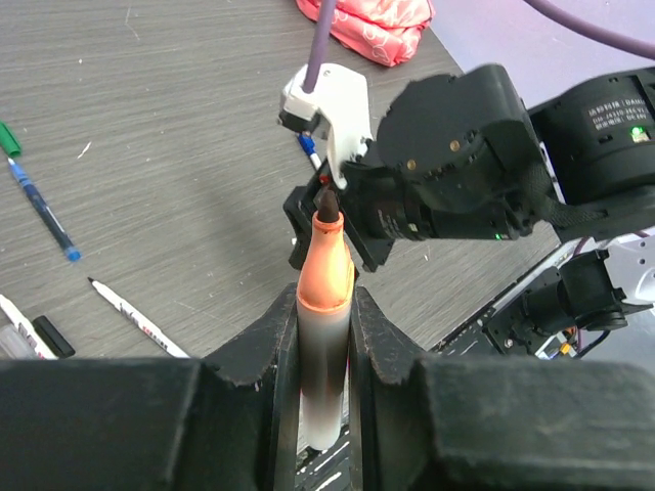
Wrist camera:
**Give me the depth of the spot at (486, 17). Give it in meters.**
0.748 meters or so.

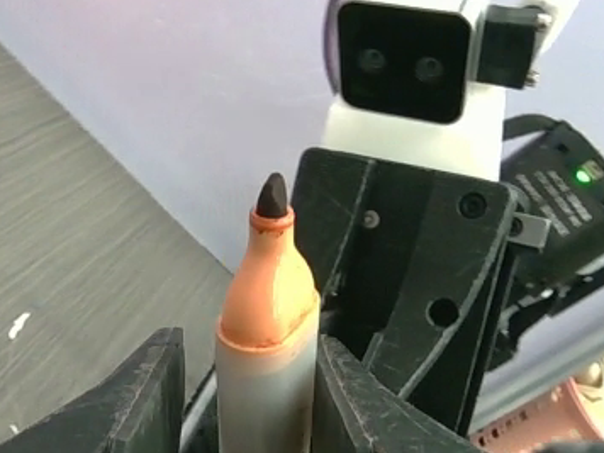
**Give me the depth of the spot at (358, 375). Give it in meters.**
0.113 meters or so.

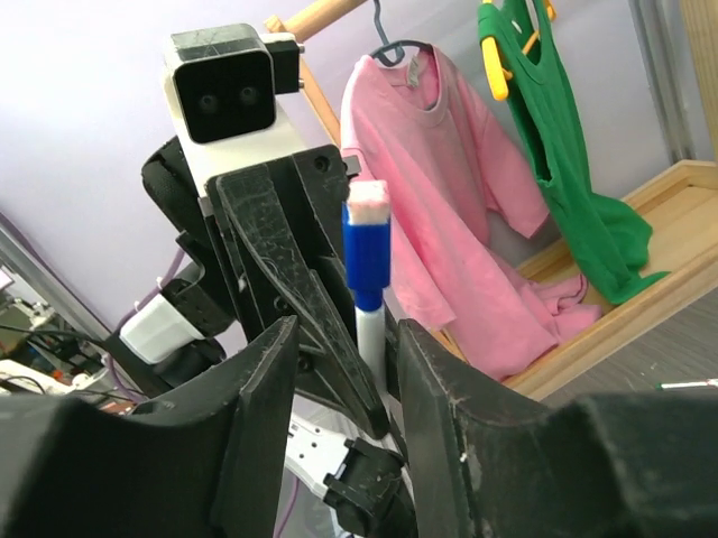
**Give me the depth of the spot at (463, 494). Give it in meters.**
0.064 meters or so.

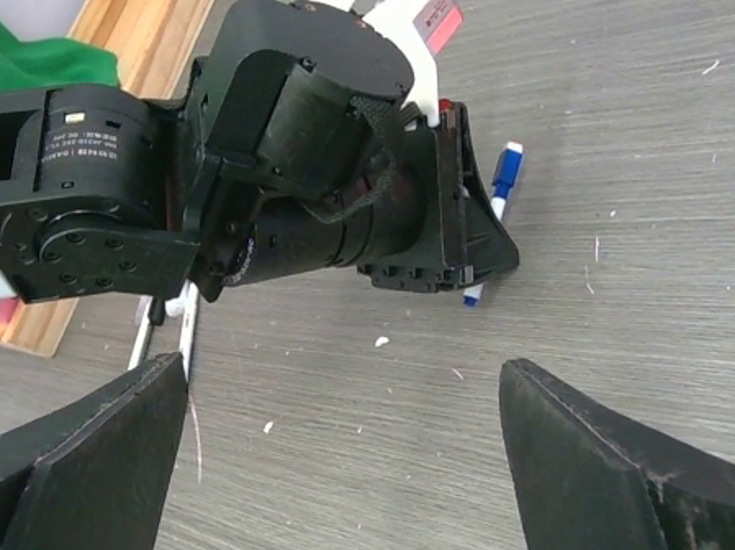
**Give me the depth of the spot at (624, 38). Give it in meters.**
0.450 meters or so.

